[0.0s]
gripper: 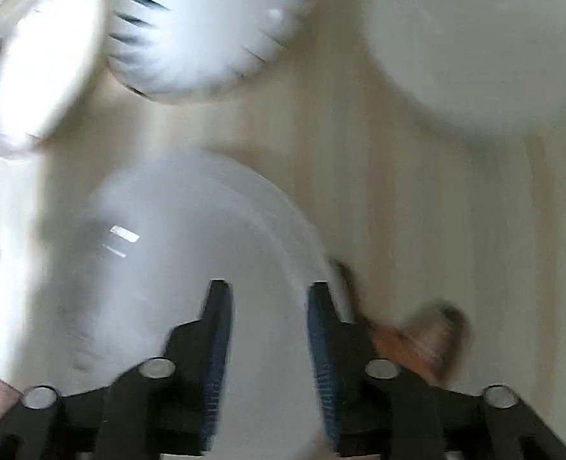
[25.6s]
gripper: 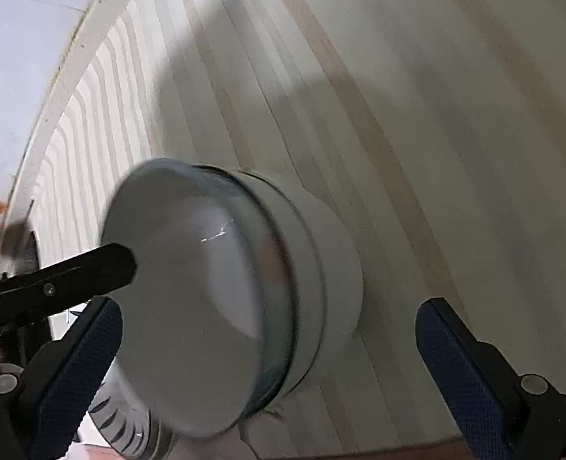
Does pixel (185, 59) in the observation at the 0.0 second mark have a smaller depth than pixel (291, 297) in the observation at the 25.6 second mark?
No.
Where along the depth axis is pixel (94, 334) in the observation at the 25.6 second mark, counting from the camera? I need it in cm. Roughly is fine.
Around 9cm.
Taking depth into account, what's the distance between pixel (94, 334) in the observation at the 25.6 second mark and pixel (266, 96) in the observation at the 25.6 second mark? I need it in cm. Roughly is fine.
Around 19cm.
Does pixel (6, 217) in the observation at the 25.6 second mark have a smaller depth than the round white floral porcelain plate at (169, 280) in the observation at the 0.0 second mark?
No.
